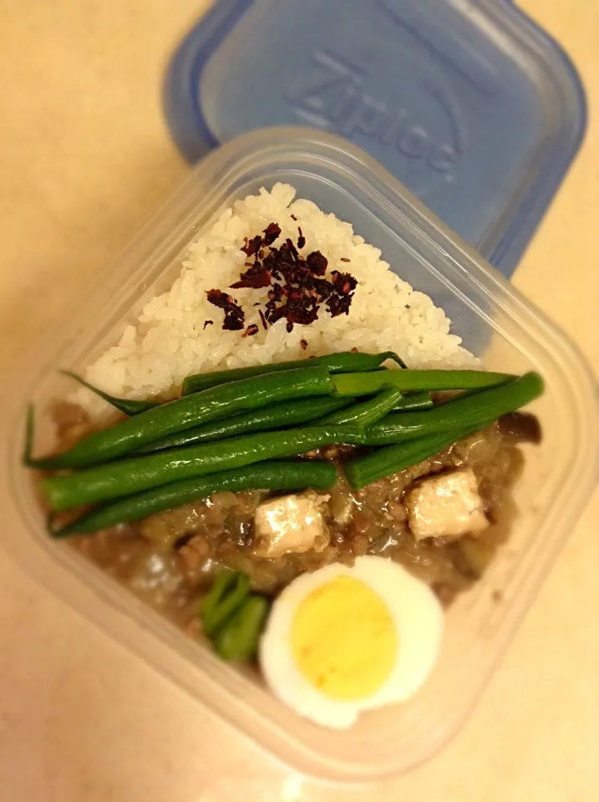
[request] What distance is the halved boiled egg from the camera at (centimeters)? Roughly is fine.
[reply] 25 cm
[request] What is the true length of the pile of green beans at 270,431, not its size in pixels (centimeters)? Roughly is fine.
[reply] 13 cm
[request] Measure longest side of the green bean at 186,464. Use centimeters. Roughly is fine.
[reply] 8 cm
[request] 2.6 cm wide hole, the halved boiled egg pass or not
Answer yes or no.
[reply] no
[request] Teleop here, how wide is the tofu cube at 446,505 so I can set the jaws (centimeters)? Roughly is fine.
[reply] 2 cm
[request] How much distance separates the camera from the pile of green beans at 270,431 (centimeters)? Roughly is fine.
[reply] 24 cm
